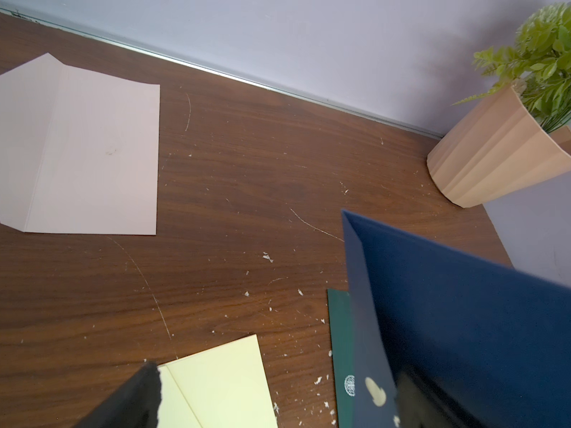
Query: What distance separates pixel x=519, y=23 from the camera?
A) 467 millimeters
B) 243 millimeters
Result: A)
Query: I'd like to know the distance between pixel x=197, y=235 and pixel x=519, y=23.
A) 311 millimeters
B) 643 millimeters
Result: B)
Query: Roughly how far is pixel x=81, y=131 from pixel x=192, y=87 in the actual scene?
A) 557 millimeters
B) 307 millimeters
C) 170 millimeters
Result: C)
Query: Distance to pixel x=192, y=87 exceeds distance to pixel x=130, y=373 by how much?
A) 340 millimeters
B) 616 millimeters
C) 188 millimeters
D) 104 millimeters
Result: C)
Query: How far is it from pixel x=339, y=76 over to pixel x=130, y=373?
A) 2034 millimeters
B) 537 millimeters
C) 1045 millimeters
D) 276 millimeters
Result: B)
Query: Is it pixel x=477, y=245 or pixel x=197, y=235 that's closer to the camera?
A) pixel x=197, y=235
B) pixel x=477, y=245
Result: A)
